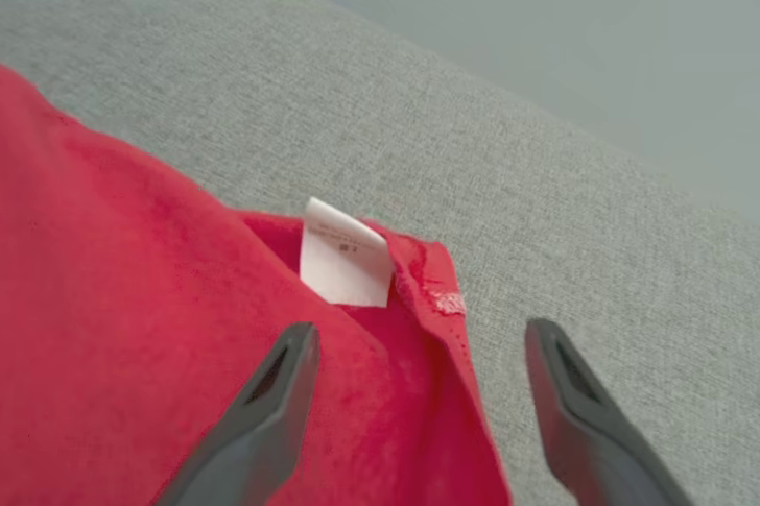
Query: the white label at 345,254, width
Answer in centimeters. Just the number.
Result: 2.5
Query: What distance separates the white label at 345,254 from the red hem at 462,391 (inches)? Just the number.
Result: 1.9
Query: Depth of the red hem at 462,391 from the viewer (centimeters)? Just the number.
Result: 13.5
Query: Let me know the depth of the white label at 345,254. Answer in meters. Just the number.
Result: 0.139
